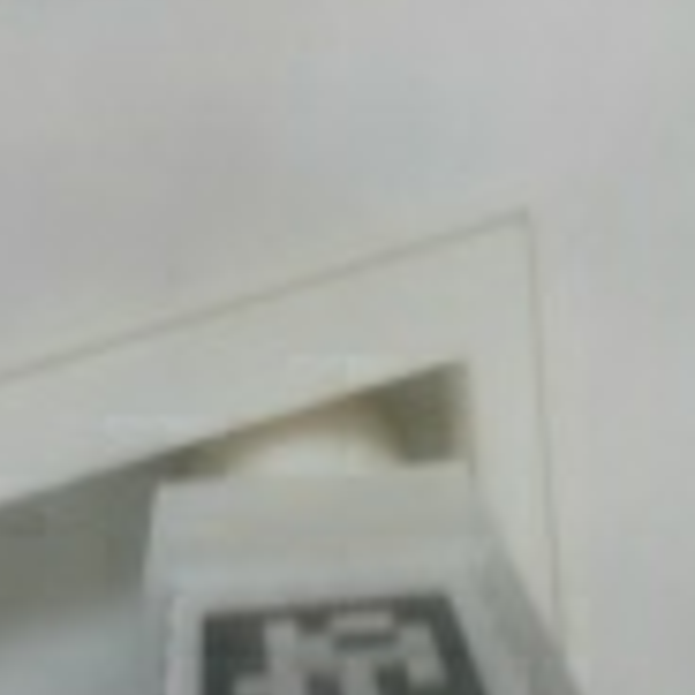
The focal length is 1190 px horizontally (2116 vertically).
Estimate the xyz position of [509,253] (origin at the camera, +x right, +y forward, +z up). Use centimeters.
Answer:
(1.5, 11.3, 0.5)

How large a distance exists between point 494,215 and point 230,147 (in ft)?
0.08

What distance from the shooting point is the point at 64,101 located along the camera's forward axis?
0.11 m

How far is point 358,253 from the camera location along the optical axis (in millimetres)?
112

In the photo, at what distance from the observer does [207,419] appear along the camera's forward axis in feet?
0.37

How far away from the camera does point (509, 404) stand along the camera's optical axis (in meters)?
0.11

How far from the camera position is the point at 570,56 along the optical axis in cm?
11.2

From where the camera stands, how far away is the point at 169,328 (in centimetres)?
11.1

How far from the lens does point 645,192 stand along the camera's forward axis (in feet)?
0.37

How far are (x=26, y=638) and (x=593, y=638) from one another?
0.07 metres

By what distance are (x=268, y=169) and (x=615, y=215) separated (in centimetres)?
3.3

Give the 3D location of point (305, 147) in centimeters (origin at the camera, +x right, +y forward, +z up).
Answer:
(-0.4, 11.1, 1.0)

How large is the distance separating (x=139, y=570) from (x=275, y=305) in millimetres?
35

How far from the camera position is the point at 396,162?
0.367ft

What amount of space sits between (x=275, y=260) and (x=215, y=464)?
0.01 metres

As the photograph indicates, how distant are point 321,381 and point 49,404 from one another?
0.03 m

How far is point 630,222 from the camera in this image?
114 mm

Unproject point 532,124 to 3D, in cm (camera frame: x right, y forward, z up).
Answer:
(1.7, 11.3, 1.2)
